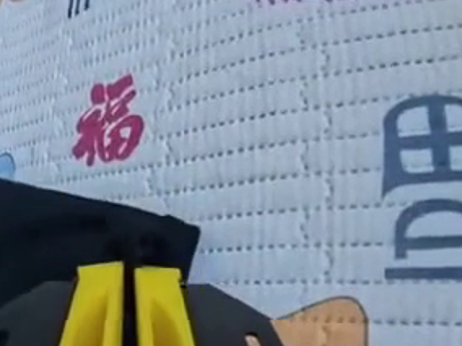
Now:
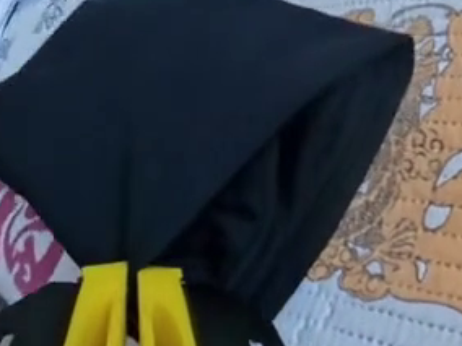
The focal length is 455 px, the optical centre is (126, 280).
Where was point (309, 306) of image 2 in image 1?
out of view
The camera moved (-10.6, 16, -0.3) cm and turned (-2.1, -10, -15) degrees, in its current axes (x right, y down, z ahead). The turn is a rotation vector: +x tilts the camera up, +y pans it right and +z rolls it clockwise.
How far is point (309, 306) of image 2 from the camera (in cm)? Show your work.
In image 1: out of view, so can't triangulate
Depth by eye: about 20.5 cm
